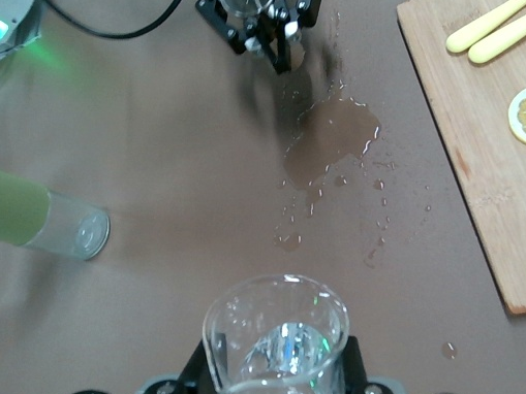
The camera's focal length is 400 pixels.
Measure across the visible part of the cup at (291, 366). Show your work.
Physical size ≈ 4.6 cm
Edges: (209, 366), (341, 366)
Size in the image = 341 − 209 = 132 px
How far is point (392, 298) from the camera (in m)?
0.348
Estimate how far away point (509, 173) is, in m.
0.326
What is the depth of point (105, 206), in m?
0.523
